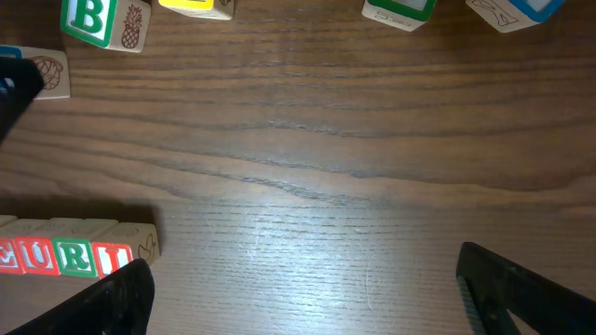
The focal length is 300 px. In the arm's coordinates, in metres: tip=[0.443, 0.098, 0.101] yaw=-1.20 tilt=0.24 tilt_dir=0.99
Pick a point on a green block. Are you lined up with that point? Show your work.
Green block: pixel (71, 249)
Where the gripper would land: (319, 181)
Error right in the picture ≈ -0.169 m
Error up in the picture ≈ -0.049 m
Picture right, in the arm's axes = (cos(yaw), sin(yaw)) = (cos(-1.20), sin(-1.20)) = (0.362, -0.932)
Picture up, in the arm's axes = (-sin(yaw), cos(yaw)) = (0.932, 0.362)
Move = error right * picture right + error up * picture up = -0.169 * (0.362, -0.932) + (-0.049) * (0.932, 0.362) = (-0.107, 0.140) m
Goal = tip + move = (0.443, 0.098) + (-0.107, 0.140) = (0.336, 0.238) m
Distance to move = sqrt((-0.107)^2 + 0.140^2) = 0.176 m
Lined up (within 0.02 m)? 0.176 >= 0.02, so no
